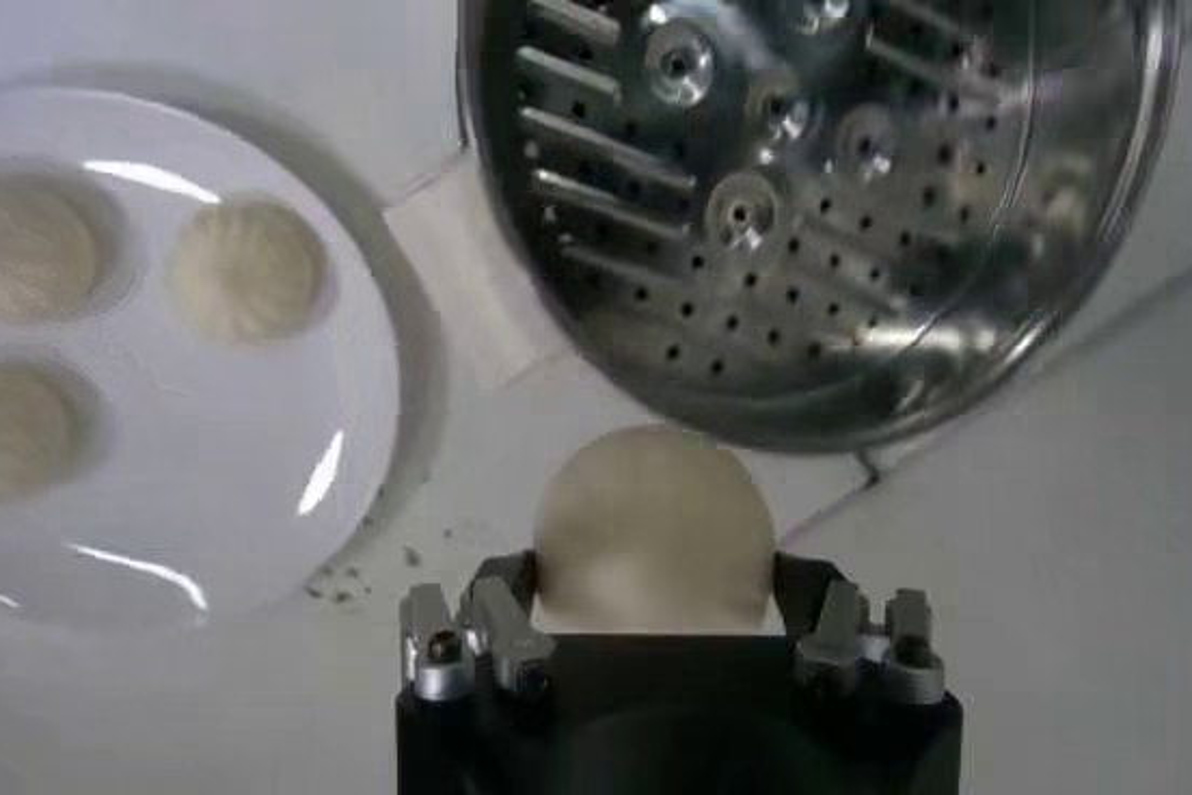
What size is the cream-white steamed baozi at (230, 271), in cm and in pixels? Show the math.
Real size ≈ 9.1 cm
Edges: (171, 271), (322, 271)
Size in pixels = 322 - 171 = 151 px
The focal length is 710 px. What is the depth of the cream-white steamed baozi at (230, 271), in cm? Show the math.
Depth = focal length · real size / size in pixels = 710 · 9.1 / 151 = 42.8 cm
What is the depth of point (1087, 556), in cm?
63.1
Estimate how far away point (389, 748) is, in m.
0.54
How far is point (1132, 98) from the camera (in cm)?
30.1
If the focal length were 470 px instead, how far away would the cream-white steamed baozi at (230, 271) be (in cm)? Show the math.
Depth = focal length · real size / size in pixels = 470 · 9.1 / 151 = 28.3 cm
